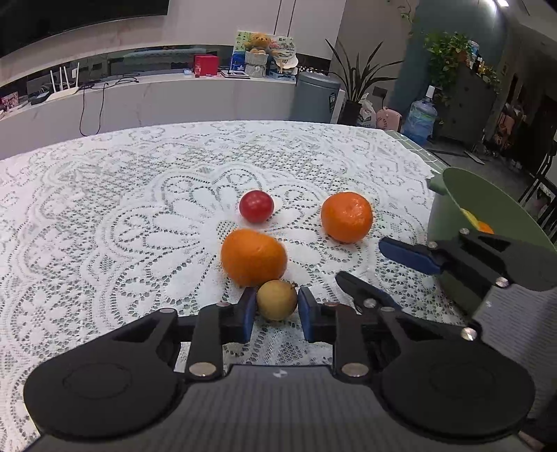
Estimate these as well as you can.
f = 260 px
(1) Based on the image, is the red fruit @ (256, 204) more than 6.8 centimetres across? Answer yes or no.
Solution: no
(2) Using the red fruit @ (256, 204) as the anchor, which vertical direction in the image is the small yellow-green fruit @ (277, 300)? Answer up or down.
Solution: down
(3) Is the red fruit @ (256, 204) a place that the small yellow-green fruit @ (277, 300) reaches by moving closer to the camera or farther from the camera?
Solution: farther
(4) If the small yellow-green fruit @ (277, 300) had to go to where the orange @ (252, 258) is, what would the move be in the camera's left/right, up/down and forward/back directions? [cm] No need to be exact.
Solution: 2 left / 2 up / 2 forward
